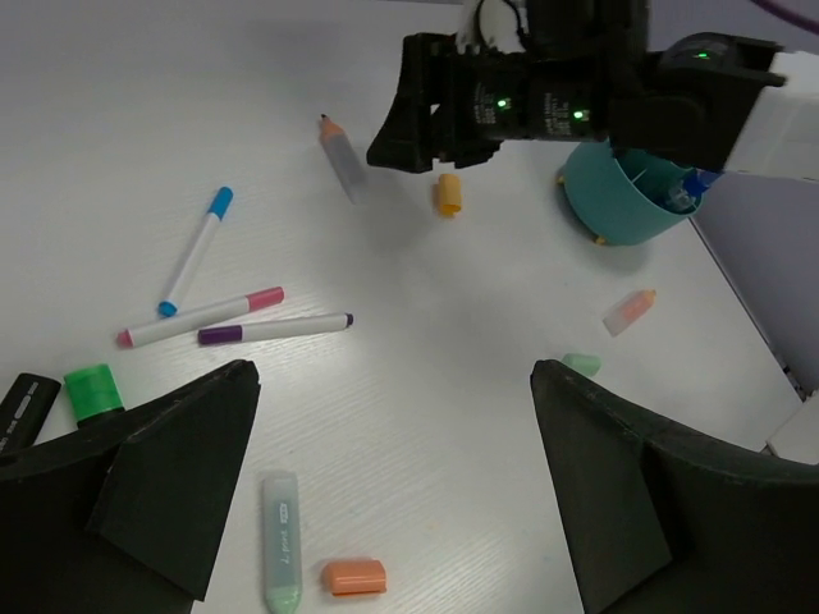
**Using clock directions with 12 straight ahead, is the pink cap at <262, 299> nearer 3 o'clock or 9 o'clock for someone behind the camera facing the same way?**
9 o'clock.

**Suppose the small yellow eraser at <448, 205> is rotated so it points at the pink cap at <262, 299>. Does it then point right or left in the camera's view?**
Left.

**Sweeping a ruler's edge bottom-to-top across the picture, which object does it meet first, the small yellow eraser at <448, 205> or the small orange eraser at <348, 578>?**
The small orange eraser.

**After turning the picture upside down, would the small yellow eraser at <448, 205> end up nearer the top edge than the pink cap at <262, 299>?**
No.

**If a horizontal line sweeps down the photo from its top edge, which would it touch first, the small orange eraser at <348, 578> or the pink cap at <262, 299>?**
The pink cap.

